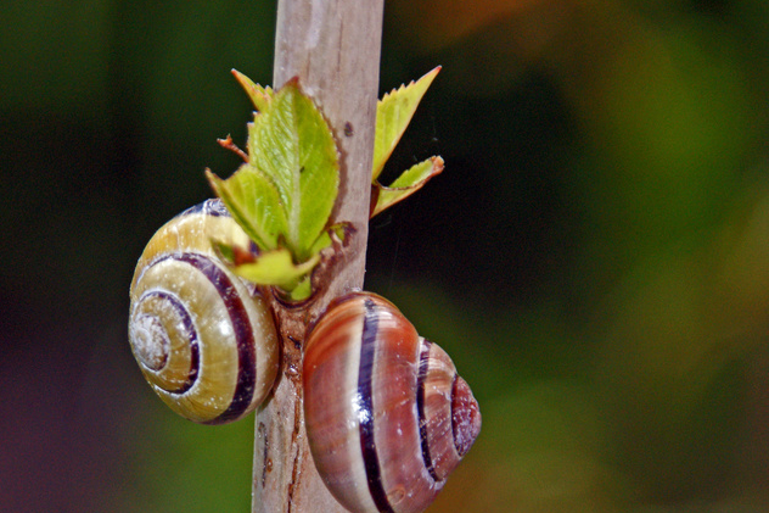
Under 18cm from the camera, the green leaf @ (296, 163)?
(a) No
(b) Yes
b
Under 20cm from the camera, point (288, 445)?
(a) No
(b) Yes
b
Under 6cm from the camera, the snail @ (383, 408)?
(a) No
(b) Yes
a
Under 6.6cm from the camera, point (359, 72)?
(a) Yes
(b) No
b
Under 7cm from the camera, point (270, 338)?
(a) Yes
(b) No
b
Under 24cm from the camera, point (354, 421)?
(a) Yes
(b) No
a
